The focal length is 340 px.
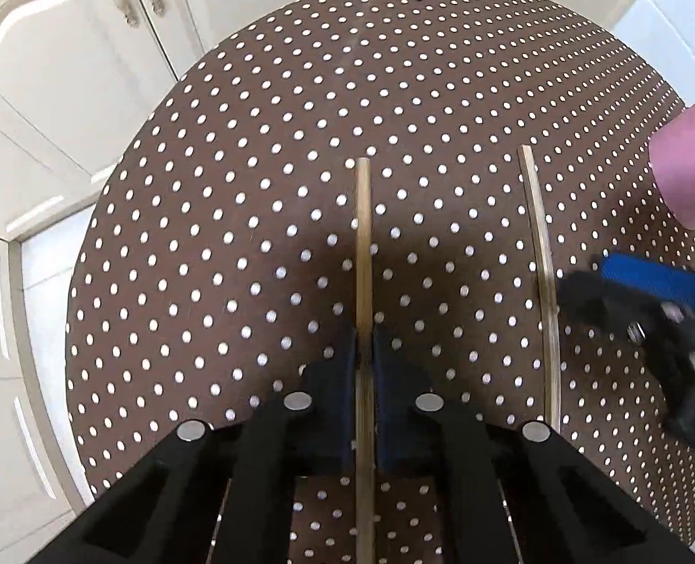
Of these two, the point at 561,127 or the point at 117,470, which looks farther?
the point at 561,127

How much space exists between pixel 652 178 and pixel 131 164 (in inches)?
12.24

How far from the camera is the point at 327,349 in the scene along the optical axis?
5.00 inches

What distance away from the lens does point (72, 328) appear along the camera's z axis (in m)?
0.123

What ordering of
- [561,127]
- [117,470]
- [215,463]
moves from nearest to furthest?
[215,463] < [117,470] < [561,127]

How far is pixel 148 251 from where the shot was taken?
0.131 m

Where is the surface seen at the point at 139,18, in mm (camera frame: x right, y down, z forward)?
(-334, -395, 340)

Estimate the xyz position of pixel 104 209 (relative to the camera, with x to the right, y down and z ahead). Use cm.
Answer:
(-11.7, -3.2, 13.2)

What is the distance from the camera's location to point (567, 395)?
0.433ft

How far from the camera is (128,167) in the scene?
136mm

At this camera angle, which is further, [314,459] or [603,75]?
[603,75]

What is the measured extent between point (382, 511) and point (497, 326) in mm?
93

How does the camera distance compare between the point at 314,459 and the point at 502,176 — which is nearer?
the point at 314,459

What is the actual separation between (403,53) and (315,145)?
0.076m

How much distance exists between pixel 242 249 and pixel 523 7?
0.260 metres

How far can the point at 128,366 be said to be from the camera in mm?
124

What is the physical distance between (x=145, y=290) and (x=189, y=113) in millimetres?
87

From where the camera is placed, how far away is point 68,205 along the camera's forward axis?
728 millimetres

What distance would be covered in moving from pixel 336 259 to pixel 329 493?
0.097 meters

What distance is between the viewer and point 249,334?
130mm

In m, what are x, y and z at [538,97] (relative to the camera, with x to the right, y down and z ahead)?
(0.110, -0.104, 0.155)

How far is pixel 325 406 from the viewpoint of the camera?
8.2cm

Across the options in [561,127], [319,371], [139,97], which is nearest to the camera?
[319,371]
